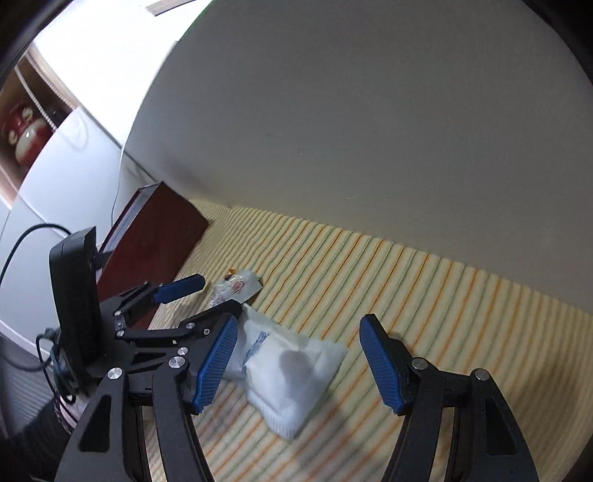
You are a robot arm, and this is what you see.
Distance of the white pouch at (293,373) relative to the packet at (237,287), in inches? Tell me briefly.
The white pouch at (293,373) lies at a distance from the packet at (237,287) of about 3.5in.
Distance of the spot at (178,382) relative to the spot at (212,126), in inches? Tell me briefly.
The spot at (178,382) lies at a distance from the spot at (212,126) of about 6.8in.
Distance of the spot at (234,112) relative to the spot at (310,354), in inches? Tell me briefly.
The spot at (234,112) lies at a distance from the spot at (310,354) of about 6.4in.
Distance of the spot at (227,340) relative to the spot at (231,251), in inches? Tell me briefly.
The spot at (227,340) lies at a distance from the spot at (231,251) of about 6.1in.
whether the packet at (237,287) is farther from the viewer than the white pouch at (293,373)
yep
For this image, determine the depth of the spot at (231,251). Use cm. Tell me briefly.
The spot at (231,251) is at a depth of 24.1cm.
